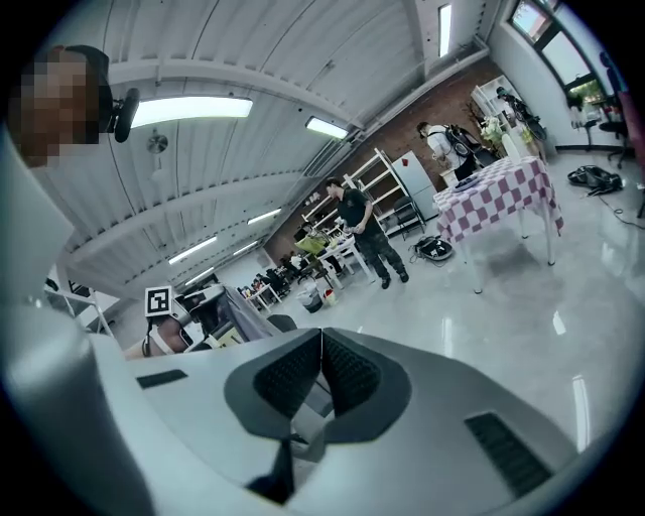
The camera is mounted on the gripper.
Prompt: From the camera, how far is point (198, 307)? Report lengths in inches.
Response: 11.7in

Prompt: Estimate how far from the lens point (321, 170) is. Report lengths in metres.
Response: 4.175m

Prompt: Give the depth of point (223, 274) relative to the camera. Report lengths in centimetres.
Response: 462.2cm

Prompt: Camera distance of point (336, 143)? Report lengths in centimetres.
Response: 319.8cm

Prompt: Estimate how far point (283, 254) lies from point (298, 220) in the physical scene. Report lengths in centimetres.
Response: 139.6cm

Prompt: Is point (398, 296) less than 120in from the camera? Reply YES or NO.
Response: YES

